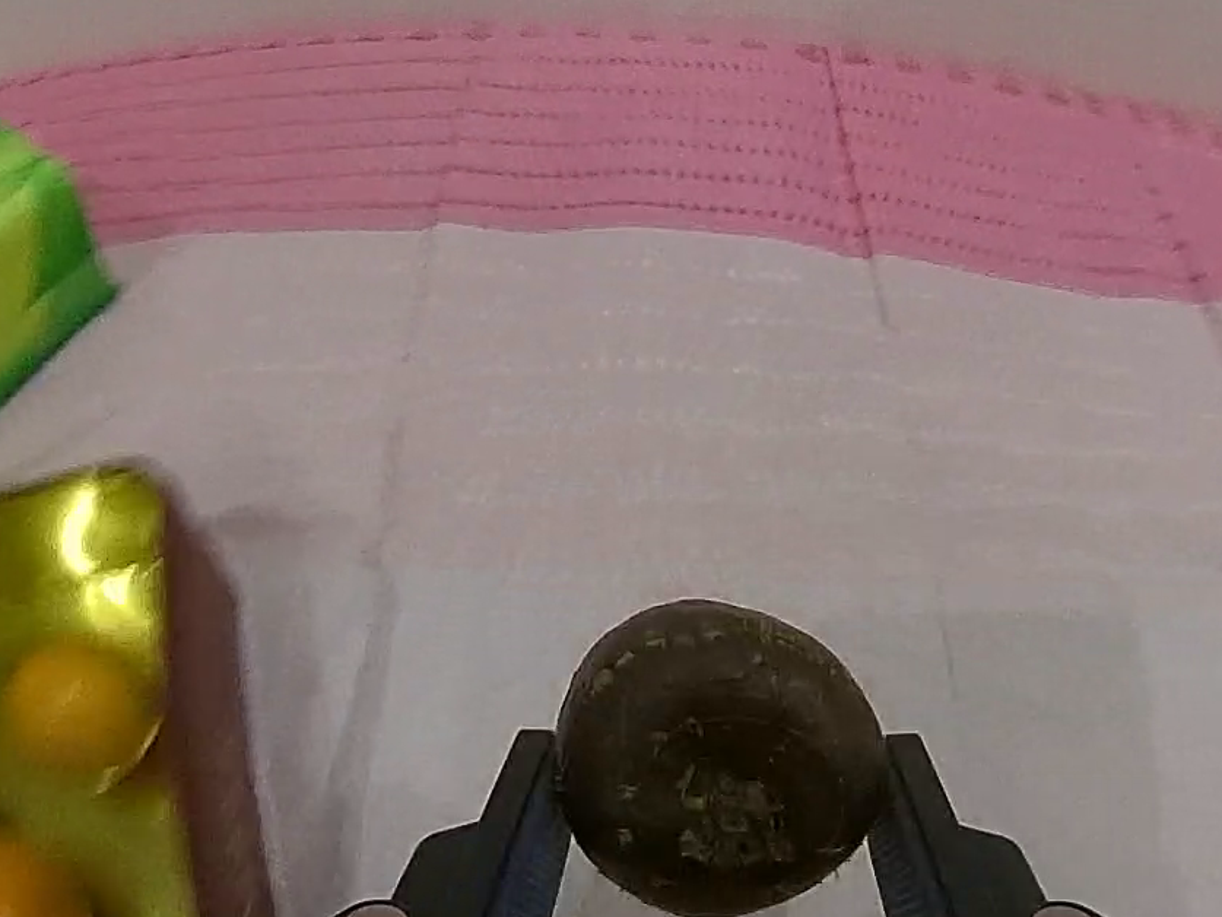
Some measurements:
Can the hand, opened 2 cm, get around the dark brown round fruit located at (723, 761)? No.
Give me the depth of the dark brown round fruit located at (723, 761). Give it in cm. Approx. 10.0 cm.
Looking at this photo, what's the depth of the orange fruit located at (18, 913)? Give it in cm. Approx. 13.9 cm.
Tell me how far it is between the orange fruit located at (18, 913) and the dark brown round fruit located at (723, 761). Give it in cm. Approx. 17.0 cm.
